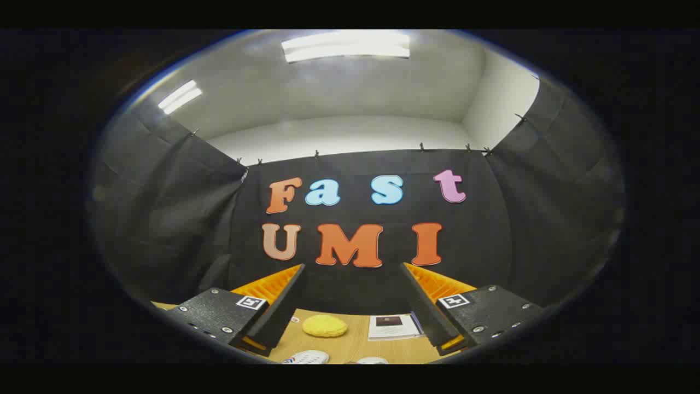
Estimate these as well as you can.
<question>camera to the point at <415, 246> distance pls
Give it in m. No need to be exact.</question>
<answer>0.8 m</answer>
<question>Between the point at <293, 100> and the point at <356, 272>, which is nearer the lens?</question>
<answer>the point at <356, 272></answer>
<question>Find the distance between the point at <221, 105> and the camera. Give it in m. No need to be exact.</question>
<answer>1.5 m</answer>
